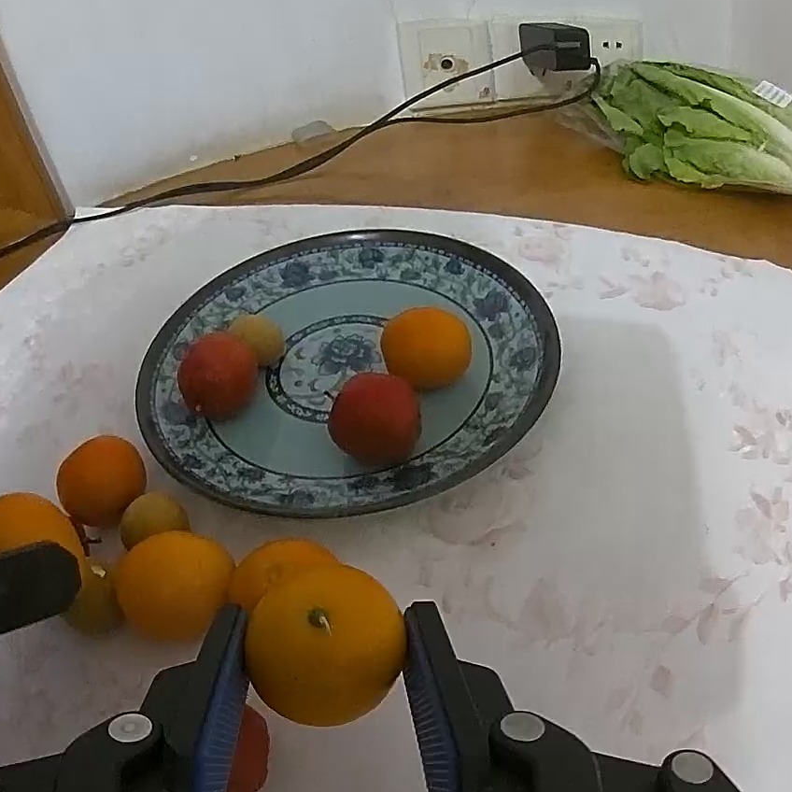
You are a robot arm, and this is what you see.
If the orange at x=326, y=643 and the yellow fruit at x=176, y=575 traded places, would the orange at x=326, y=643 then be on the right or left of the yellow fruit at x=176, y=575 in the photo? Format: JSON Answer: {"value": "left"}
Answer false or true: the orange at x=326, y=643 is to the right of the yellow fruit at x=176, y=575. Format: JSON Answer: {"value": "true"}
